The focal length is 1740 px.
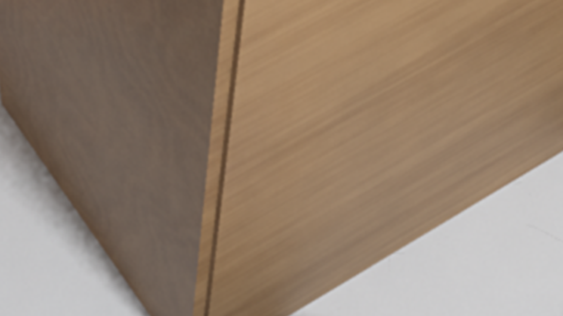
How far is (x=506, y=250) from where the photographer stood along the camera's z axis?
3.138ft

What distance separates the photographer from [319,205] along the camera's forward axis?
827 mm

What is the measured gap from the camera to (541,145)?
960 mm

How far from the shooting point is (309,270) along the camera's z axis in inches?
35.02

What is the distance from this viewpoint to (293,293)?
35.46 inches

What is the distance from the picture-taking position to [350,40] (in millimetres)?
704

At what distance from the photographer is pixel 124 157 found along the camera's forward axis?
819 mm

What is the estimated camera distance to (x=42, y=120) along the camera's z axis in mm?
917

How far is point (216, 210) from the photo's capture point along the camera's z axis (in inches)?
30.07
